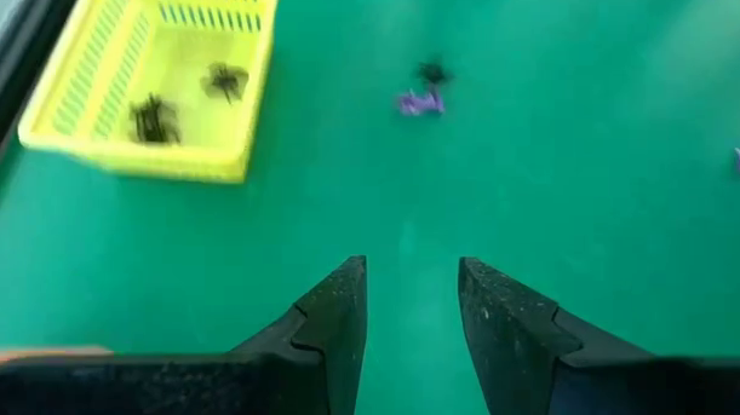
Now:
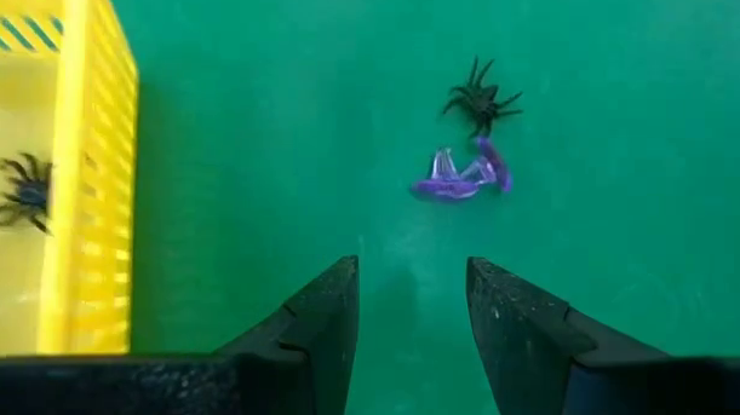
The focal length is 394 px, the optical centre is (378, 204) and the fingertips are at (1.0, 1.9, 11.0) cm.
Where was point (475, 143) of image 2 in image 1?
[426, 86]
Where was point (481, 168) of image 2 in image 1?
[428, 98]
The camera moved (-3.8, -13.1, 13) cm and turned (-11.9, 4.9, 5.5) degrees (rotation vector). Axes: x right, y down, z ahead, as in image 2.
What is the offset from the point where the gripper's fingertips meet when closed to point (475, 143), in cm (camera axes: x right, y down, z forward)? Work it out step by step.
Same point in image 1: (426, 86)
Lens distortion: small
With the camera's turn undone = (426, 86) rotated by (11.9, -4.9, -5.5) degrees = (378, -12)
Disparity in y = -12 - 143 = -155 px
Pixels from centre = -12 - 204 = -216 px
Depth = (focal length · move down - pixels from centre · move ahead) / disparity = (394 · (-13.1) - (-216) · 13) / (-155) = (-5161.4 - (-2808)) / (-155) = -2353.4 / (-155) = 15.2 cm
Right of the camera = (x - centre x) · depth / focal length = (475 - 378) · 15.2 / 394 = 3.7 cm
Down from the camera = (y - centre y) · depth / focal length = (143 - 204) · 15.2 / 394 = -2.4 cm
From the fingertips = (right, down, depth) - fingertips = (3.7, -2.4, 15.2) - (1.0, 1.9, 11.0) = (2.7, -4.3, 4.2) cm
Between the fingers? no
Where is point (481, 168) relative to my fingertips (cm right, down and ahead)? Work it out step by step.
Same point in image 1: (428, 98)
Lens distortion: small
With the camera's turn undone = (428, 98) rotated by (11.9, -4.9, -5.5) degrees = (381, 2)
Disparity in y = 2 - 168 = -166 px
Pixels from centre = 2 - 204 = -202 px
Depth = (focal length · move down - pixels from centre · move ahead) / disparity = (394 · (-13.1) - (-202) · 13) / (-166) = (-5161.4 - (-2626)) / (-166) = -2535.4 / (-166) = 15.3 cm
Right of the camera = (x - centre x) · depth / focal length = (481 - 378) · 15.3 / 394 = 4.0 cm
Down from the camera = (y - centre y) · depth / focal length = (168 - 204) · 15.3 / 394 = -1.4 cm
From the fingertips = (right, down, depth) - fingertips = (4.0, -1.4, 15.3) - (1.0, 1.9, 11.0) = (3.0, -3.3, 4.3) cm
Between the fingers? no
